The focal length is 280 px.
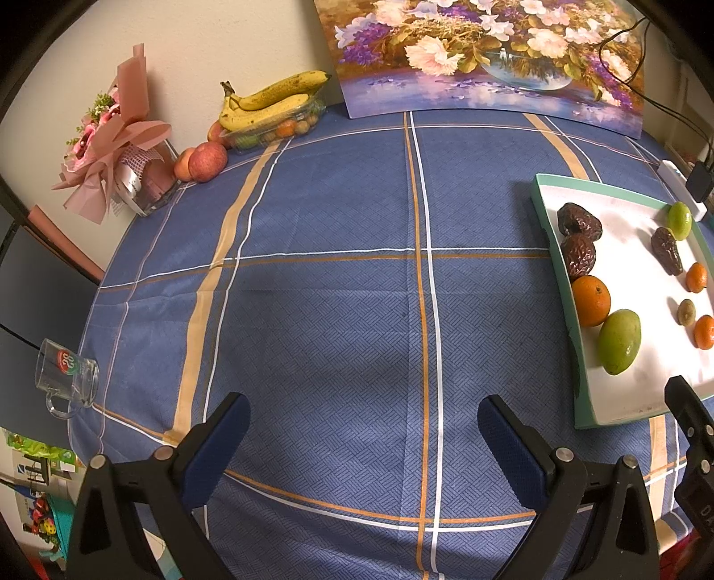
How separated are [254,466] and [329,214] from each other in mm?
247

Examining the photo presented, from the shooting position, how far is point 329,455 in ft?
0.57

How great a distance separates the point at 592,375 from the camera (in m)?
0.15

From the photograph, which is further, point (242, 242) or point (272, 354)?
point (242, 242)

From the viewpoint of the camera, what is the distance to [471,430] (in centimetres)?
16.0

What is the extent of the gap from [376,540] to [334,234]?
262 mm

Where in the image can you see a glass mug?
(67,377)

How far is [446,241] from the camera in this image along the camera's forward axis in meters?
0.23

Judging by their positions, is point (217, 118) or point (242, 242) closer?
point (242, 242)

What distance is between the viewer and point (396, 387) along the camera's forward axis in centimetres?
18.6

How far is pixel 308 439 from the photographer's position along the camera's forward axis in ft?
0.60

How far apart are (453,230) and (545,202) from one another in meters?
0.11

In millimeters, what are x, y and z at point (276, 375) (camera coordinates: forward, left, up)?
(210, 68, -50)

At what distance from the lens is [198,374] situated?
0.747 ft

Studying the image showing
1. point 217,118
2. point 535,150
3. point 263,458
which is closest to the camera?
point 263,458

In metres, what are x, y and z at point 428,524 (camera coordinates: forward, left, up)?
(0.138, -0.045, -0.140)

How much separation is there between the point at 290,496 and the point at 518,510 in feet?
0.54

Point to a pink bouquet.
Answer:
(114, 142)

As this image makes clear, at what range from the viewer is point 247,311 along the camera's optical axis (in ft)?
0.80
